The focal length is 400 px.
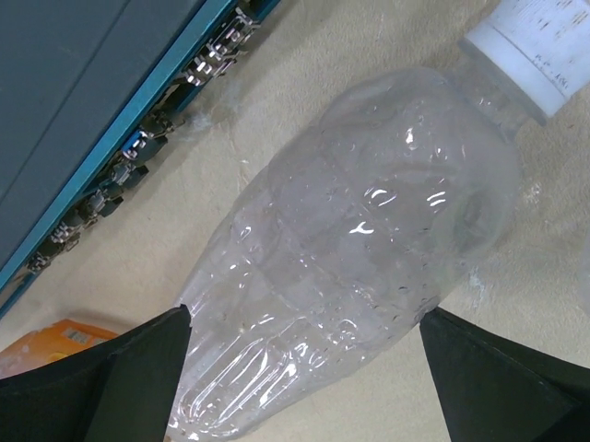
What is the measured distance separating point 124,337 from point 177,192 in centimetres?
9.2

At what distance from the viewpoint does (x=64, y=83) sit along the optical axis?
13.0 centimetres

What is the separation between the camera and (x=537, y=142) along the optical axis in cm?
13.3

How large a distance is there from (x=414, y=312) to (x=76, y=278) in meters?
0.20

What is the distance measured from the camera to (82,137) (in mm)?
138

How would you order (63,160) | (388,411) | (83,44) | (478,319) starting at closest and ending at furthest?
(83,44) < (63,160) < (478,319) < (388,411)

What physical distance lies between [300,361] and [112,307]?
0.14 m

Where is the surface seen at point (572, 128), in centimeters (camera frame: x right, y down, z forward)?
(9.2, -3.1, 12.8)

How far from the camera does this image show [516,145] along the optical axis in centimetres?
13.5

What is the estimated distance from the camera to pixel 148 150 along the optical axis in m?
0.15

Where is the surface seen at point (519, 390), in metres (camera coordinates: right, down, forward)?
(0.046, 0.035, 0.079)

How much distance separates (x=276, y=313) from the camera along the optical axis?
0.15m

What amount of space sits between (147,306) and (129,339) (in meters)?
0.13

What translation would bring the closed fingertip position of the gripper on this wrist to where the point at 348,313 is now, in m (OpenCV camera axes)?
(0.016, -0.004, -0.002)

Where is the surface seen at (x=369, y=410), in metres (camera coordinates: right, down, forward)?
(0.041, 0.104, 0.215)

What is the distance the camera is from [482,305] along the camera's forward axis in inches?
6.54

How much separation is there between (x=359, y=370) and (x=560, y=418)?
0.478 ft

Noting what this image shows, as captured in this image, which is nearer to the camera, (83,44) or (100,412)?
(100,412)

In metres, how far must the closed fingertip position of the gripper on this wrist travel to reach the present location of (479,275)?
0.07

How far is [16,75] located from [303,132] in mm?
98

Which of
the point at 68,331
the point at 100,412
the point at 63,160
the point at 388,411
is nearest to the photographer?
the point at 100,412

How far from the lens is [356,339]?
14.6cm

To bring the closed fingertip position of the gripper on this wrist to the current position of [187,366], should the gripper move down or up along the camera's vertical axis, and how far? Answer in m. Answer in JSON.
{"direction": "down", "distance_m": 0.023}

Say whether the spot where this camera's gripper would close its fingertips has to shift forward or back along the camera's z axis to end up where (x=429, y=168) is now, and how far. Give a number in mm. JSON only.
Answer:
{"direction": "back", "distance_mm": 21}

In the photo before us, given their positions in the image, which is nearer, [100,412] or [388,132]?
[100,412]

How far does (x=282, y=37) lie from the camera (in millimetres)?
145

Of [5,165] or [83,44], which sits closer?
[83,44]
